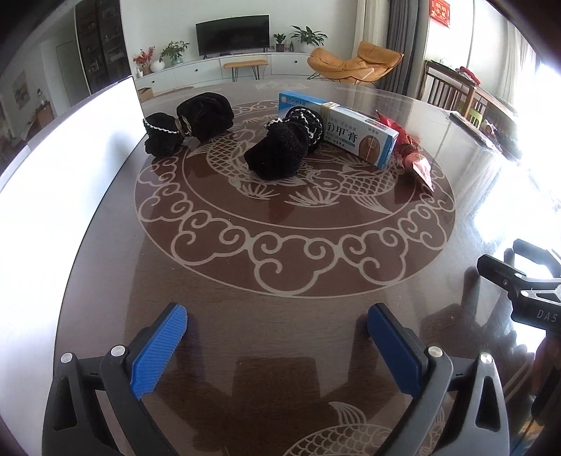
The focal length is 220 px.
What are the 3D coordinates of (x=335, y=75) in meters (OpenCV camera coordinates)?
(0.529, -1.440, 1.394)

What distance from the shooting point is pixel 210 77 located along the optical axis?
1.980 m

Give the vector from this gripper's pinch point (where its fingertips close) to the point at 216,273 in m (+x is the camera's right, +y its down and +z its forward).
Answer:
(-0.037, -0.015, 0.003)

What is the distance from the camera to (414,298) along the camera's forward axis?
12.1cm

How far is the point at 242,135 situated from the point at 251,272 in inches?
7.15

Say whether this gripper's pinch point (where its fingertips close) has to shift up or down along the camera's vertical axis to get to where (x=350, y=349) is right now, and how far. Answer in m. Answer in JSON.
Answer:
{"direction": "down", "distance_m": 0.025}

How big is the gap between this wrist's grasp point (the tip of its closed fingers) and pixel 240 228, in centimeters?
5.6

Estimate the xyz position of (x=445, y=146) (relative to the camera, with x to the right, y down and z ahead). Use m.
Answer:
(0.308, -0.174, 0.268)

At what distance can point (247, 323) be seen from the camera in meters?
0.116

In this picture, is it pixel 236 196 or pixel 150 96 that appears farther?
pixel 150 96

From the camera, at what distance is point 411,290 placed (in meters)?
0.125

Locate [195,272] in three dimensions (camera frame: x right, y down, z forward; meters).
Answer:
(-0.052, 0.020, 0.134)

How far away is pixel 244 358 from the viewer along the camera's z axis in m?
0.104

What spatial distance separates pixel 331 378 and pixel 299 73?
288.0 cm

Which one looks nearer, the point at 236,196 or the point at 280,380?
the point at 280,380

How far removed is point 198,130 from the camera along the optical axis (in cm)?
20.9

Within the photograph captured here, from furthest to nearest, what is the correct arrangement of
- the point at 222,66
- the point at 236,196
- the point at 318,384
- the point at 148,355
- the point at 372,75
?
1. the point at 222,66
2. the point at 372,75
3. the point at 236,196
4. the point at 318,384
5. the point at 148,355

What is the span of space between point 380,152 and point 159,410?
0.273 m

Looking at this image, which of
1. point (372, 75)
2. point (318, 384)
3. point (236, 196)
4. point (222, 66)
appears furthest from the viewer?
point (222, 66)

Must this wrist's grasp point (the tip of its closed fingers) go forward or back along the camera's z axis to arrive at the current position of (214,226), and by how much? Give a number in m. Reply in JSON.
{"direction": "forward", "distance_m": 0.025}

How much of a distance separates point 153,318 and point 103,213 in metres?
0.136

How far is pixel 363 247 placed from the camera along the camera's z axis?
0.145 meters

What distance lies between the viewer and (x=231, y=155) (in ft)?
0.688

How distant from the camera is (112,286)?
0.412ft

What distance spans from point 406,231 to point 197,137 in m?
0.237

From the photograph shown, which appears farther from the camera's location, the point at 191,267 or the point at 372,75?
the point at 372,75

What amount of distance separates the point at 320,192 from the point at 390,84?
2.712m
